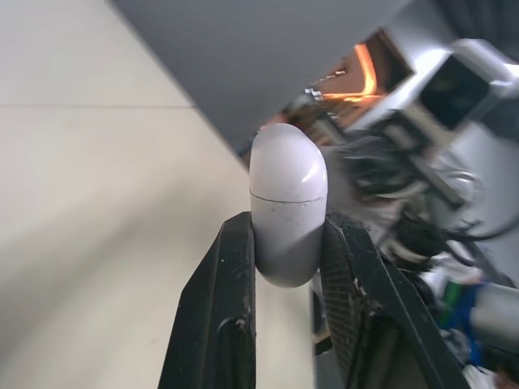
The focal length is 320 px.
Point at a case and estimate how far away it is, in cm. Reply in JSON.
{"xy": [287, 203], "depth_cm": 7.8}
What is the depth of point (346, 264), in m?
0.068
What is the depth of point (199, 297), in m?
0.063
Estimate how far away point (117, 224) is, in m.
0.250
